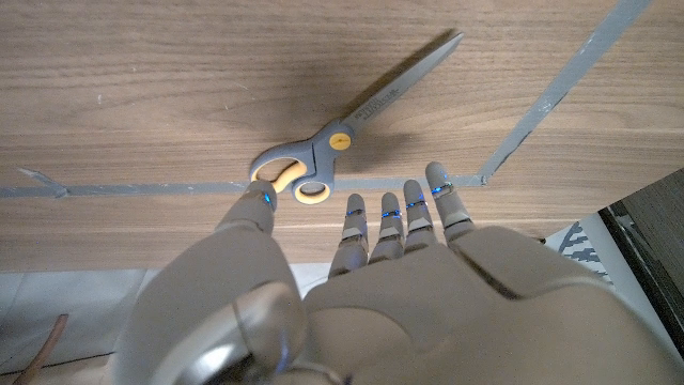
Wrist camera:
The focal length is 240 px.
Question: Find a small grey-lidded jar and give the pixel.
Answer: not in frame

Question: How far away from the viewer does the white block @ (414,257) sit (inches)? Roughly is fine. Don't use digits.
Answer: not in this picture

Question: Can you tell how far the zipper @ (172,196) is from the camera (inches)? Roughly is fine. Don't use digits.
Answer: not found

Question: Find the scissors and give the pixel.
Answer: (324,160)

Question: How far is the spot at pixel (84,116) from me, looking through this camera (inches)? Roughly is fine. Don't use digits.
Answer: seven inches

